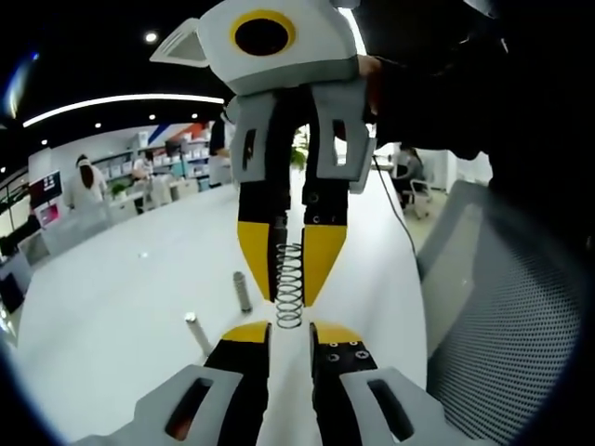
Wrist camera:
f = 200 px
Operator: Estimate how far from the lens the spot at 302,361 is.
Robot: 16.0 cm
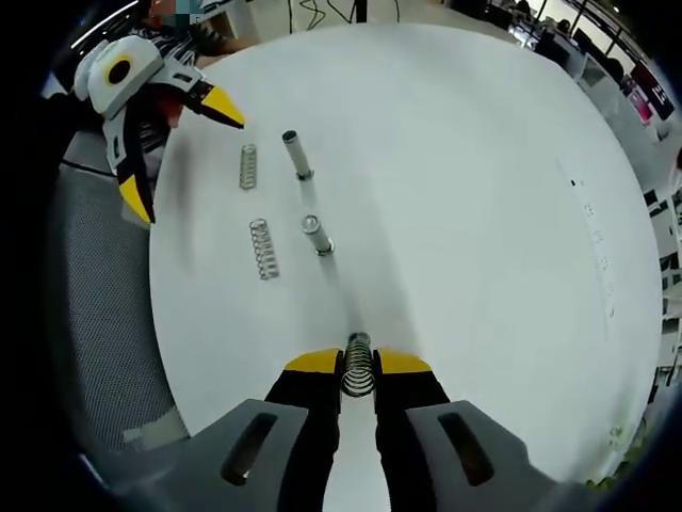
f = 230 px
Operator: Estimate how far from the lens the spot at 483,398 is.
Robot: 14.4 cm
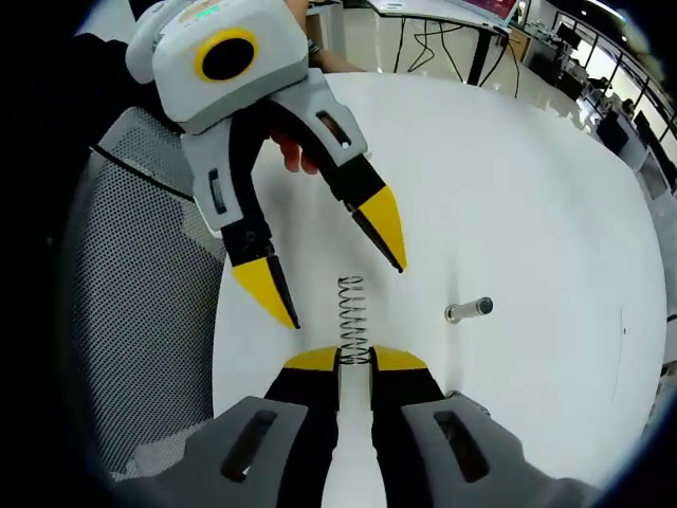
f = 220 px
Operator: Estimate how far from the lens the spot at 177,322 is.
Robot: 17.3 cm
